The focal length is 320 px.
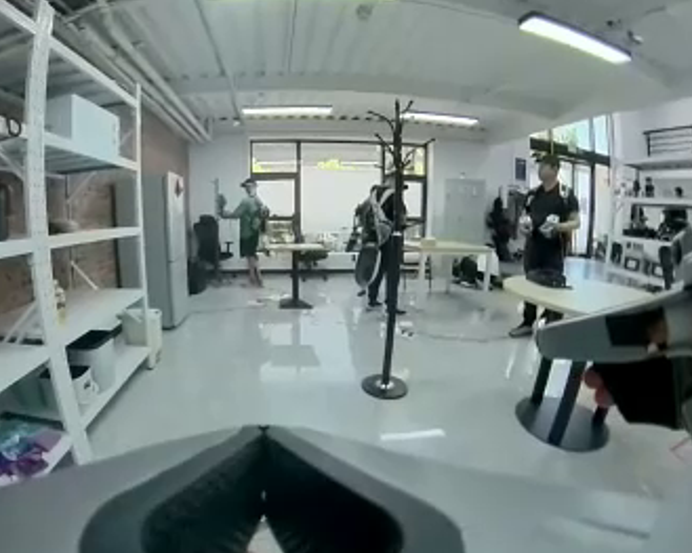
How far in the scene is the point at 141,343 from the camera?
5.784 feet

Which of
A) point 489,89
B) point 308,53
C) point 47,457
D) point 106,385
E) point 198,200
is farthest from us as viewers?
point 198,200

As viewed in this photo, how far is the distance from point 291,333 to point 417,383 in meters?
1.212

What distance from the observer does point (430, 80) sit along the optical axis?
12.262ft

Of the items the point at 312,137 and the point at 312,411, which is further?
the point at 312,137

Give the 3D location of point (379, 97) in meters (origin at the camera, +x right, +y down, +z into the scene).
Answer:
(0.511, -2.309, 3.917)

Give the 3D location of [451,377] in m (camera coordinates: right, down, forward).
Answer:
(0.712, 0.659, 2.091)

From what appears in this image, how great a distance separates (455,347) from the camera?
260.7cm

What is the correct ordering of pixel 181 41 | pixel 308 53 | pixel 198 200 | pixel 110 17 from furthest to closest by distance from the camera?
pixel 198 200 > pixel 308 53 > pixel 181 41 > pixel 110 17

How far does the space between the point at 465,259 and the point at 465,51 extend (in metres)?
3.006

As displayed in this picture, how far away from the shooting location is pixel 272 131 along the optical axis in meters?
4.740

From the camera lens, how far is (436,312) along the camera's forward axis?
3626 millimetres

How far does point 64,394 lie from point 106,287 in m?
1.690

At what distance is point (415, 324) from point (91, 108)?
3.040 meters

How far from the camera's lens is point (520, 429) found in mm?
1533

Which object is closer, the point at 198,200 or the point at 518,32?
the point at 518,32

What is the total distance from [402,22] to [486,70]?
143.9 centimetres

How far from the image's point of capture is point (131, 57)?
6.187 feet

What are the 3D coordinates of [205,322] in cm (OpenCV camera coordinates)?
(-134.5, 45.4, 283.2)

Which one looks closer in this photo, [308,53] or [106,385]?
[106,385]

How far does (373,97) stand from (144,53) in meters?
2.808

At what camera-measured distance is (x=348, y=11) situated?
2277 millimetres

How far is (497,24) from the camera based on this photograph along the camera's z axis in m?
2.396
